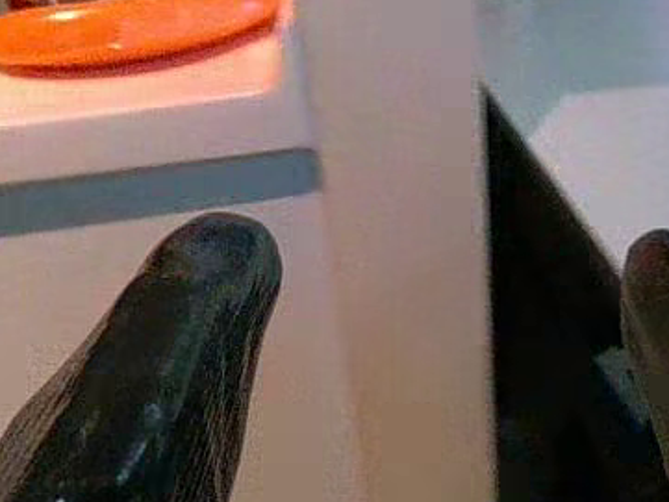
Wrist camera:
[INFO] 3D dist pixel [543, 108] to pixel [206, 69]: 9.6 inches
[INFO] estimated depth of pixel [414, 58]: 15.0 inches
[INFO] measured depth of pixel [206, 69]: 17.3 inches
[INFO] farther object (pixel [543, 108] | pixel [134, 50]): Pixel [543, 108]
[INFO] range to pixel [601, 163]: 17.4 inches
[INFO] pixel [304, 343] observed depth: 19.0 inches
